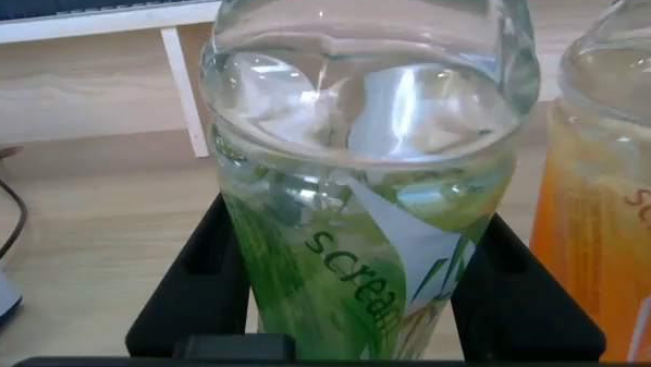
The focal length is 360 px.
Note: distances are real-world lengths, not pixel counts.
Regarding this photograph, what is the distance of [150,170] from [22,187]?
15.8 centimetres

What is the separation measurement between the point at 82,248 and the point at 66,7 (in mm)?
300

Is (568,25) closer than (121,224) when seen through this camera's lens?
No

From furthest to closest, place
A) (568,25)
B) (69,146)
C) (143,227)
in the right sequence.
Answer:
(69,146), (568,25), (143,227)

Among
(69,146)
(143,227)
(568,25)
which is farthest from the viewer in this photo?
(69,146)

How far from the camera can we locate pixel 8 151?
0.53 meters

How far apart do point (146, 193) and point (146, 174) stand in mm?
48

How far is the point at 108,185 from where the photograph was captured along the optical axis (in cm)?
41.4

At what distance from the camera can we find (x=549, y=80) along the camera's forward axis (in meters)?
0.47

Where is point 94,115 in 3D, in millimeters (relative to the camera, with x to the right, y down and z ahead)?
(-355, -104, 537)

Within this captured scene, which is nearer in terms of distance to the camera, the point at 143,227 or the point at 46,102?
the point at 143,227

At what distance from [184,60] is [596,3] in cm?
47.1

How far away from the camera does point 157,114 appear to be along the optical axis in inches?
20.96

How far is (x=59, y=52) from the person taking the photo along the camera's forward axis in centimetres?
48.6

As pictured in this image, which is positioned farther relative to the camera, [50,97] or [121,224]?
[50,97]

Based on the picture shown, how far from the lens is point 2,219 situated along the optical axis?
372 mm

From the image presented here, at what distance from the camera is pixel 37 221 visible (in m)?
0.36

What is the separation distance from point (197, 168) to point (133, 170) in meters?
0.09

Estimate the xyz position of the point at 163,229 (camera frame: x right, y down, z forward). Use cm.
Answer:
(-15.3, 4.3, 33.3)

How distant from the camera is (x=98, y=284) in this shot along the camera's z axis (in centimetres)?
27.8

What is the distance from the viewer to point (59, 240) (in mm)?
333

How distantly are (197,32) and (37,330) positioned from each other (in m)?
0.33

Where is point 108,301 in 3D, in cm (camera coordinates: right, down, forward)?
(-16.3, 8.8, 26.3)
